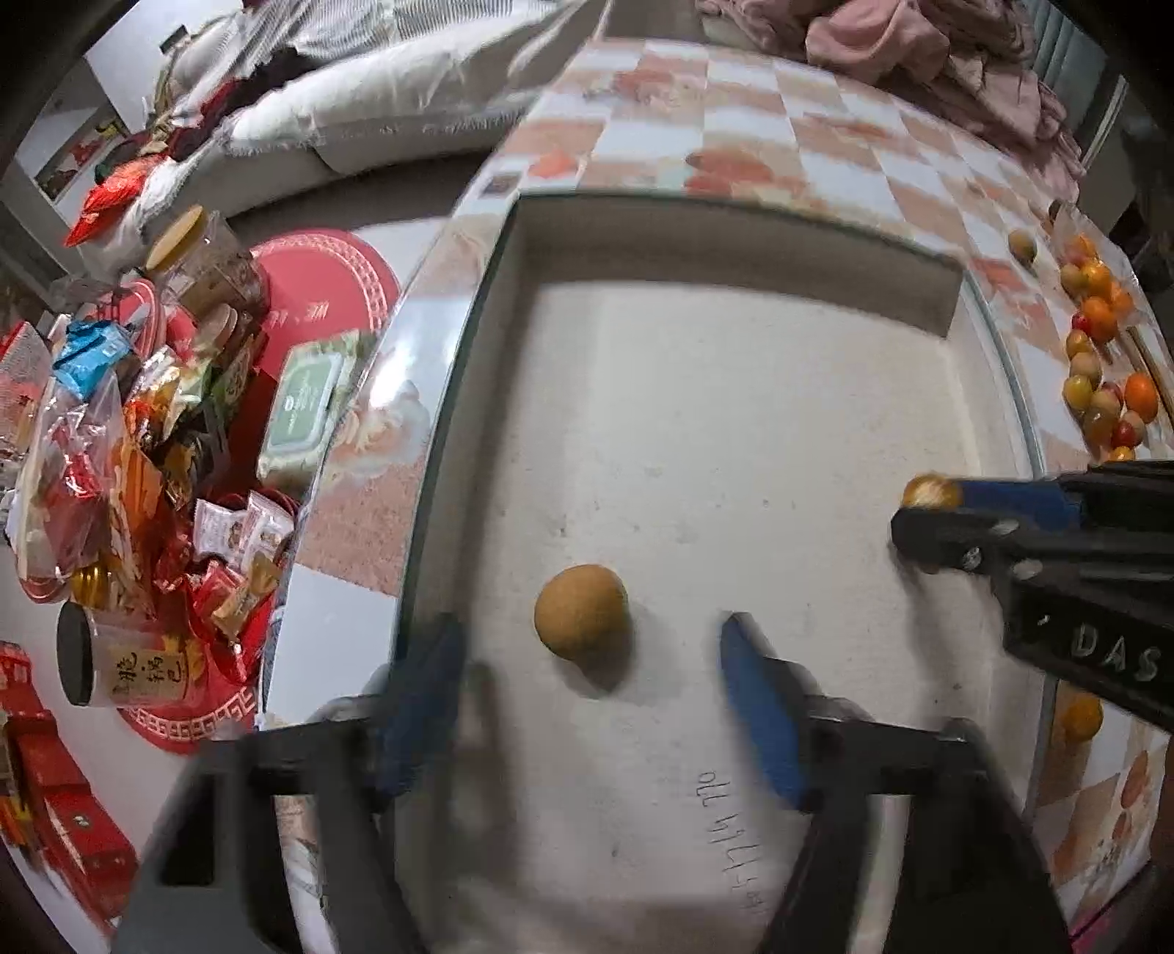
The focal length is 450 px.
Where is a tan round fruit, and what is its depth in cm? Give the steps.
Position in the image: (580, 610)
Edges: (537, 635), (626, 591)
Size in pixels = sqrt((626 - 537)^2 + (635 - 591)^2) = 99 px
Real size ≈ 2.6 cm
Depth = focal length * real size / size in pixels = 450 * 2.6 / 99 = 11.8 cm
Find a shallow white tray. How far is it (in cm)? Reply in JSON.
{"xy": [734, 249], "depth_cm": 16.9}
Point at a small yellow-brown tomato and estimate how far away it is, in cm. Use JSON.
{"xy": [930, 492], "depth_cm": 12.2}
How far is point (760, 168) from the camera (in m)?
0.204
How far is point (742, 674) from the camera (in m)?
0.092
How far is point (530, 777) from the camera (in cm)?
11.9
